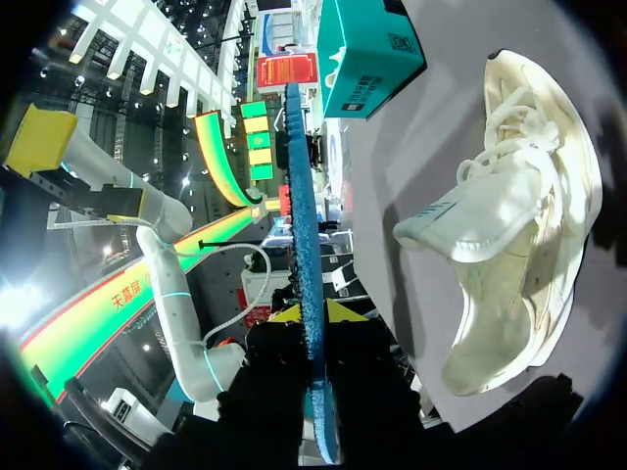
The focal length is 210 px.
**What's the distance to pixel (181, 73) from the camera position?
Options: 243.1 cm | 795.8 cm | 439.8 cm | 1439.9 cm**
439.8 cm

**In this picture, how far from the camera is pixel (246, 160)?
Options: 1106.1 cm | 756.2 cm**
756.2 cm

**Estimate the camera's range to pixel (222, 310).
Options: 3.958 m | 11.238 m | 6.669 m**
6.669 m

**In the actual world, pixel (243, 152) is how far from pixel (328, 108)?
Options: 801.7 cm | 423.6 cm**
801.7 cm

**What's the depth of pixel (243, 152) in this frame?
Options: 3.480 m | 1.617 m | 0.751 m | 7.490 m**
7.490 m

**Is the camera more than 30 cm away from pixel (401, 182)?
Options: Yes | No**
Yes

